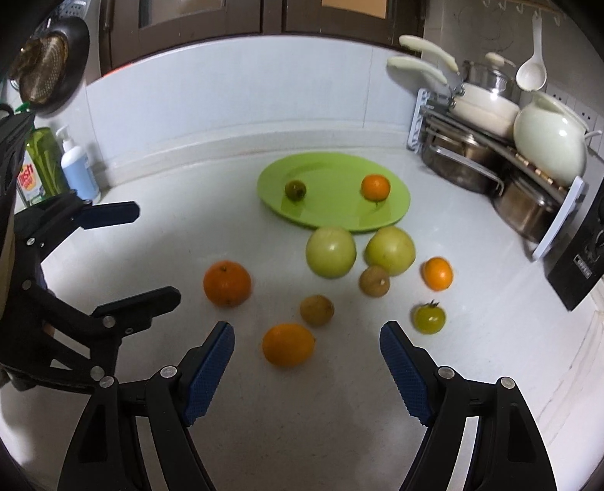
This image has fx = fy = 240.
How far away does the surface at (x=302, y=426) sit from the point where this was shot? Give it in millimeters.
131 mm
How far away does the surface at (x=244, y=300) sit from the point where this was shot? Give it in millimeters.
208 mm
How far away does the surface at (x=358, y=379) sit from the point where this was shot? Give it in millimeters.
157 mm
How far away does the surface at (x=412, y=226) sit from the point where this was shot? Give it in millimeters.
295 mm
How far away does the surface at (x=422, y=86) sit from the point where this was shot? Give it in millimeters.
422 mm
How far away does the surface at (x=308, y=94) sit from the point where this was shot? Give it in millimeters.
409 mm
